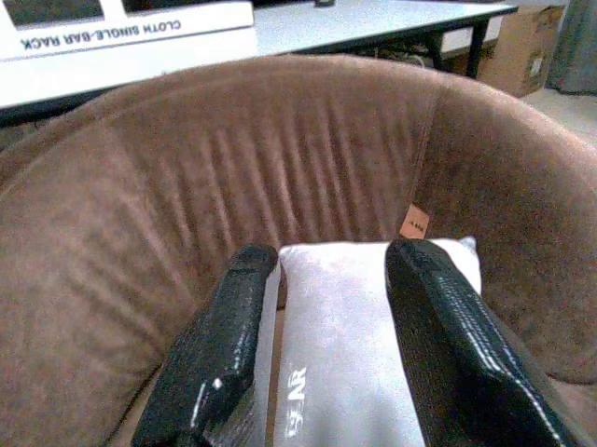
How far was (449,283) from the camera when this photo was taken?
7.1 centimetres

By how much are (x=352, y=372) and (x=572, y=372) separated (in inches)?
12.76

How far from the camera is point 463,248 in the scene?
505 millimetres

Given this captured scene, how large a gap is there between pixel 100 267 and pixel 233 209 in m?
0.184

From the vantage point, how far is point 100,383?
44.8cm

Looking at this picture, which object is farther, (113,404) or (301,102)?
(301,102)

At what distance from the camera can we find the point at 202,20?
0.910m

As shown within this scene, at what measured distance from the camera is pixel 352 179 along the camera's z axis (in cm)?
56.2

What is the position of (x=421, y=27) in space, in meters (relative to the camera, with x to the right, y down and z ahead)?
(0.262, -0.429, 0.824)

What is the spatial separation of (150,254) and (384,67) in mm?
436

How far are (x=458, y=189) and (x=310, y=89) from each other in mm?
253

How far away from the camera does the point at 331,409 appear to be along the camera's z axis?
1.146ft

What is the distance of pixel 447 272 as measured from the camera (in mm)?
75

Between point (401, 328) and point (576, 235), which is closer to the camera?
point (401, 328)

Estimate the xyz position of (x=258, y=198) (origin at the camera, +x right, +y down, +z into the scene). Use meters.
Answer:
(-0.060, -0.037, 0.550)

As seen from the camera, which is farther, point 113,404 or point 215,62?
point 215,62

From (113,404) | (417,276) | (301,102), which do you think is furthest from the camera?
(301,102)

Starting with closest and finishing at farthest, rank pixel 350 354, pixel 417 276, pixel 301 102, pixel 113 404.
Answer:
pixel 417 276 < pixel 350 354 < pixel 113 404 < pixel 301 102

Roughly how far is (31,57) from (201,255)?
627mm

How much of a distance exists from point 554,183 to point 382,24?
0.579 metres

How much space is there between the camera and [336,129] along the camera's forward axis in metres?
0.553

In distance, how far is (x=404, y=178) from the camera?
554 millimetres

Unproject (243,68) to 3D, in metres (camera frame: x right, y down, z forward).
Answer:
(-0.085, -0.233, 0.566)
